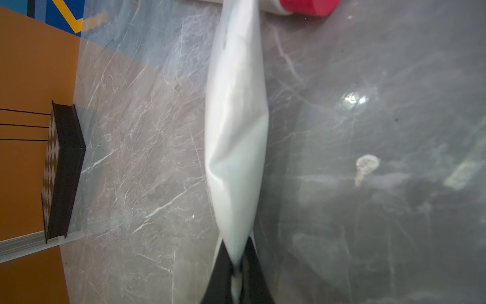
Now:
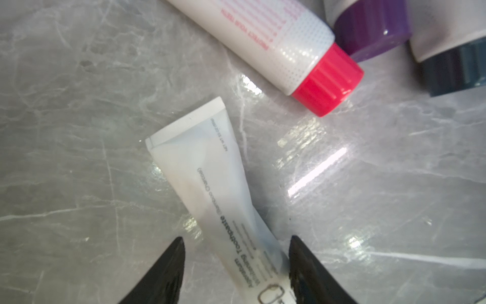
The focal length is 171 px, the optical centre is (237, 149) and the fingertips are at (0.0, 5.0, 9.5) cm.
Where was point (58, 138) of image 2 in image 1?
[171, 142]
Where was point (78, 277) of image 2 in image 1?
[193, 254]
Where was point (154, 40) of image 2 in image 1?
[204, 42]
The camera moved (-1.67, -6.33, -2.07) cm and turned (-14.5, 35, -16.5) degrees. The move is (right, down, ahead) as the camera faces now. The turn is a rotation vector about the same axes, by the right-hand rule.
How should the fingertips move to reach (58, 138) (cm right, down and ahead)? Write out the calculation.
Match in image 1: (171, 142)
Lens distortion: small
Without the rotation = (171, 142) rotated by (14.5, -35, 16.5) degrees = (-13, 17)
Shift in y = 17 - 138 = -121 px
Pixels from centre = 17 - 149 = -132 px
Depth = (focal length * move down - pixels from centre * move ahead) / shift = (171 * (-6.33) - (-132) * (-2.07)) / (-121) = (-1082.43 - 273.24) / (-121) = -1355.67 / (-121) = 11.2 cm
Right of the camera = (x - centre x) * depth / focal length = (58 - 237) * 11.2 / 171 = -11.7 cm
Down from the camera = (y - centre y) * depth / focal length = (138 - 149) * 11.2 / 171 = -0.7 cm
From the fingertips = (right, down, depth) - fingertips = (-11.7, -0.7, 11.2) - (0.0, 5.0, 9.5) = (-11.7, -5.7, 1.7) cm
Would closing now pinch that exact spot? no
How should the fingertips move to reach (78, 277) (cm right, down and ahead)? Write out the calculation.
Match in image 1: (193, 254)
Lens distortion: small
Without the rotation = (193, 254) rotated by (14.5, -35, 16.5) degrees = (18, 197)
Shift in y = 197 - 277 = -80 px
Pixels from centre = 197 - 149 = 48 px
Depth = (focal length * move down - pixels from centre * move ahead) / shift = (171 * (-6.33) - 48 * (-2.07)) / (-80) = (-1082.43 - (-99.36)) / (-80) = -983.07 / (-80) = 12.3 cm
Right of the camera: about -11.5 cm
Down from the camera: about 8.7 cm
From the fingertips = (right, down, depth) - fingertips = (-11.5, 8.7, 12.3) - (0.0, 5.0, 9.5) = (-11.5, 3.7, 2.8) cm
Would closing now pinch that exact spot? no
